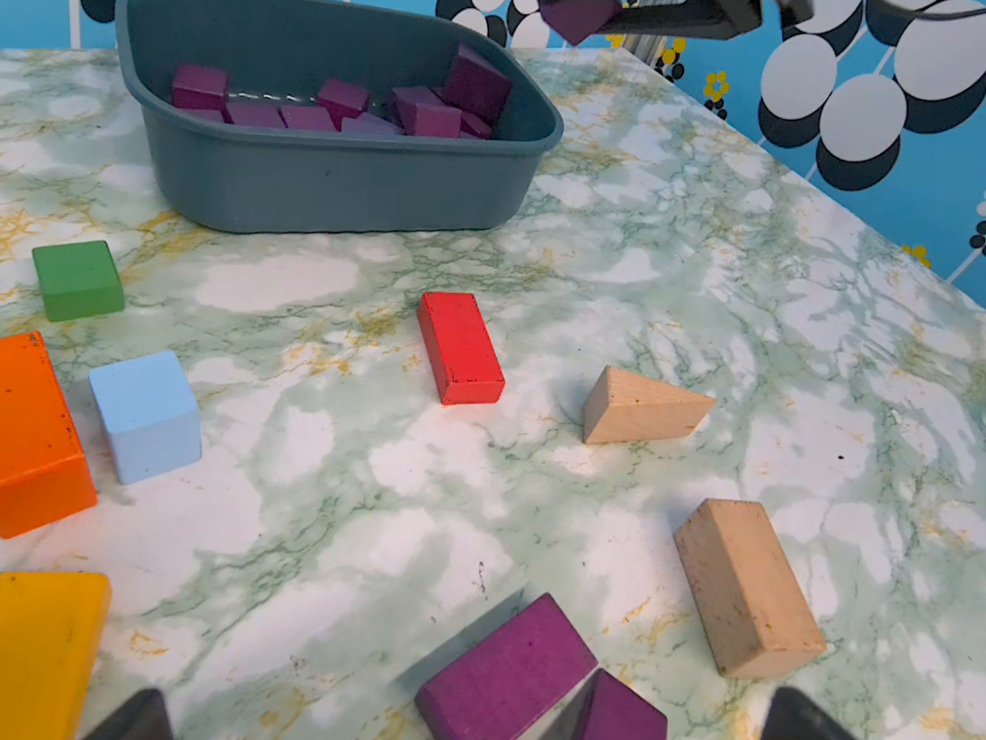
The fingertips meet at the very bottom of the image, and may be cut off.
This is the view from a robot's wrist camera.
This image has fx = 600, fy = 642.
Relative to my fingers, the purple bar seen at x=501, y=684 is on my right.
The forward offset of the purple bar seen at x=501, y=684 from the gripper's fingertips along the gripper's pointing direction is 2.9 inches.
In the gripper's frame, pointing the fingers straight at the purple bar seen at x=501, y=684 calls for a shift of 0.6 inches to the right and 3.5 inches down.
